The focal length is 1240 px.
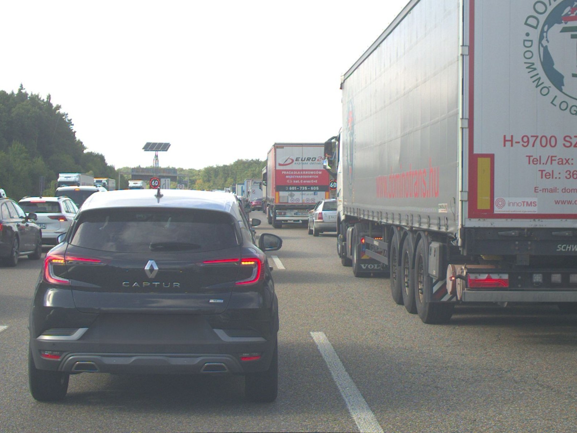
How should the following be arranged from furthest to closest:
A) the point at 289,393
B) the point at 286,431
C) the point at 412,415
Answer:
the point at 289,393
the point at 412,415
the point at 286,431

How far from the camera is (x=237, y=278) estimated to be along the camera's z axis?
8.42m

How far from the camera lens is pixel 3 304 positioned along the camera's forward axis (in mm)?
16852

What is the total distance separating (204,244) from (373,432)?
5.67 feet

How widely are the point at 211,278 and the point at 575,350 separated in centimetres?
528

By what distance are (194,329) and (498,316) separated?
8.15 metres

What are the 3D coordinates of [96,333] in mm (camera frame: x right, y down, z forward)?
(-1301, 787, 8378)

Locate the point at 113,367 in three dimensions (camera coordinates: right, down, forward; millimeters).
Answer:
(-1179, 1008, 8283)

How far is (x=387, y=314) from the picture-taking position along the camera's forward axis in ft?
53.0

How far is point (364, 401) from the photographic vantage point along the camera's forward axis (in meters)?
9.32

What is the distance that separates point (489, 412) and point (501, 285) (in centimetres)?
304

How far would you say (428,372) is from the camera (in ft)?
36.1

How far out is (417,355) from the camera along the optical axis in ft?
39.5

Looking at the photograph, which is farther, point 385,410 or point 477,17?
point 477,17

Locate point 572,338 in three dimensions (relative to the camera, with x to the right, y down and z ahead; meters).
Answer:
(3.09, 1.32, 13.53)

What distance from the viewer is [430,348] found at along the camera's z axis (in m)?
12.7

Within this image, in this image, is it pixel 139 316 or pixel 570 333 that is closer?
pixel 139 316

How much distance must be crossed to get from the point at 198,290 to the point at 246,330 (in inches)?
17.0

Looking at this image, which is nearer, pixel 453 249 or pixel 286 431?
pixel 286 431

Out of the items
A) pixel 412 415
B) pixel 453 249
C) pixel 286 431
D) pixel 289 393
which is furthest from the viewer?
pixel 453 249

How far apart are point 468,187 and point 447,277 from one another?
6.61 ft

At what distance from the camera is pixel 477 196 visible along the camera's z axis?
1148 centimetres

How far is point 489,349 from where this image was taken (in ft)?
40.9
